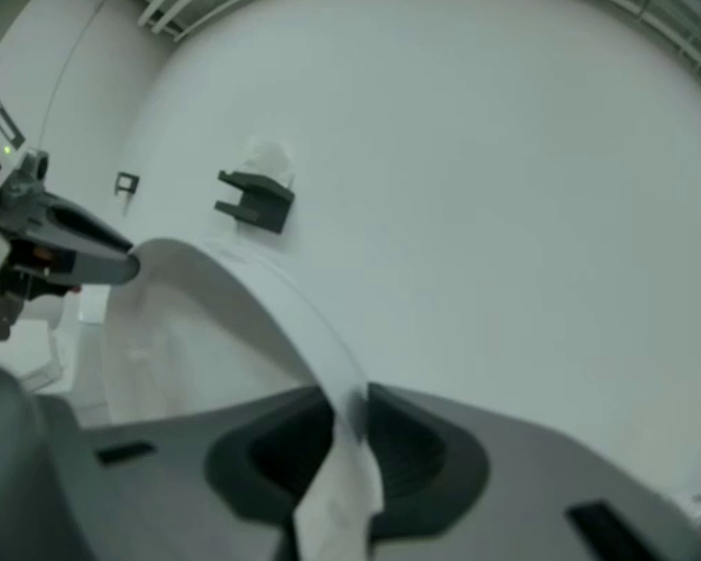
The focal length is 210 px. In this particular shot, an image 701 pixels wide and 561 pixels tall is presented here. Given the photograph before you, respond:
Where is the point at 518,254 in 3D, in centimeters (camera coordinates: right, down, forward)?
(30.1, -4.7, 31.6)

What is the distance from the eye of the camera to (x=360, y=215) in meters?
0.406

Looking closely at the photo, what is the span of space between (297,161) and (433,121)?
318 millimetres

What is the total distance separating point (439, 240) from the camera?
1.183 ft

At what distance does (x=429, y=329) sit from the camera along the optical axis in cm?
36.2

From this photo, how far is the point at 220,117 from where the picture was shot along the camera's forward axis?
56.9cm

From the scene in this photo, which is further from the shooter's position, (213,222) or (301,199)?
(213,222)

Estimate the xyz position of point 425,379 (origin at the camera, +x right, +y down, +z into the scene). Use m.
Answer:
(0.143, 0.188, 0.362)

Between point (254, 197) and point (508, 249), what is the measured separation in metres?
0.573

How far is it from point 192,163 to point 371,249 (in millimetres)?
755

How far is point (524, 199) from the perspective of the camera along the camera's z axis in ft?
1.022

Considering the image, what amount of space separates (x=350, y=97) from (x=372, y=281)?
1.480ft

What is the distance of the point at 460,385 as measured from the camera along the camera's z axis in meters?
0.341

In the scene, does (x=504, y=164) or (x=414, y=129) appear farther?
(x=414, y=129)

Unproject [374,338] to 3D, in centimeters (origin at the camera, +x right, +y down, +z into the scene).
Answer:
(4.6, 11.1, 39.4)

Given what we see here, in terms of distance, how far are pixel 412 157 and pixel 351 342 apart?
391mm

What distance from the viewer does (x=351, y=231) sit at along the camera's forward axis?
41.1 cm

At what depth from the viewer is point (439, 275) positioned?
14.16 inches

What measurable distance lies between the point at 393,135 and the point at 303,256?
324 millimetres

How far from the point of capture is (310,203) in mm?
441

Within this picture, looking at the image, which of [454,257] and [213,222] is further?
[213,222]

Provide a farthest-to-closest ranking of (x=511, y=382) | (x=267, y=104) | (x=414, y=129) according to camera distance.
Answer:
(x=267, y=104), (x=414, y=129), (x=511, y=382)

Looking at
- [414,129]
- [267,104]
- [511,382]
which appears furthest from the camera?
[267,104]
